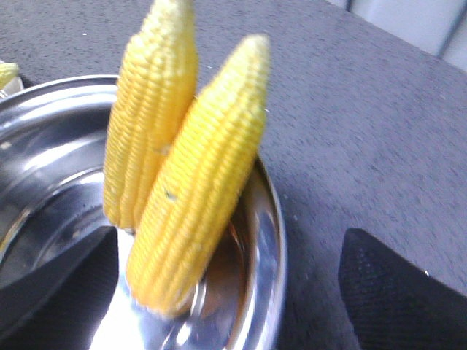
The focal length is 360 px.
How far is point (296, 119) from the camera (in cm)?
40.7
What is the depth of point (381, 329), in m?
0.095
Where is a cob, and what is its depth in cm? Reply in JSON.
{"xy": [9, 69], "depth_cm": 39.6}
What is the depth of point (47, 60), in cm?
46.1
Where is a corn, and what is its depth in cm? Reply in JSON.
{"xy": [205, 171], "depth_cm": 18.1}
